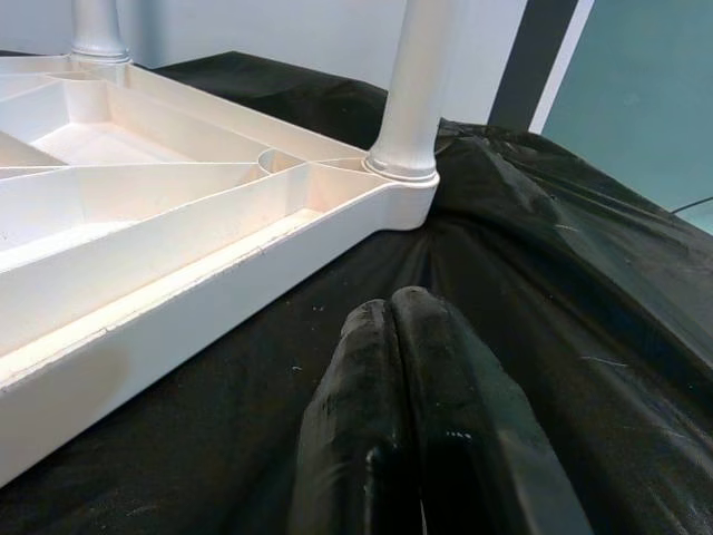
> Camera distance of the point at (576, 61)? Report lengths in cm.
61.0 centimeters
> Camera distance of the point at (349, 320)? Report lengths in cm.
8.8 centimeters
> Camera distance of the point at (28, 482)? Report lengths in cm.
14.0 centimeters
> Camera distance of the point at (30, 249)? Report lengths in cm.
22.3 centimeters
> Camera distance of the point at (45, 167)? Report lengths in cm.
22.2 centimeters
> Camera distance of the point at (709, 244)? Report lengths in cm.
30.9 centimeters
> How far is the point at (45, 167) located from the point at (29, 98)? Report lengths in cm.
15.3 centimeters
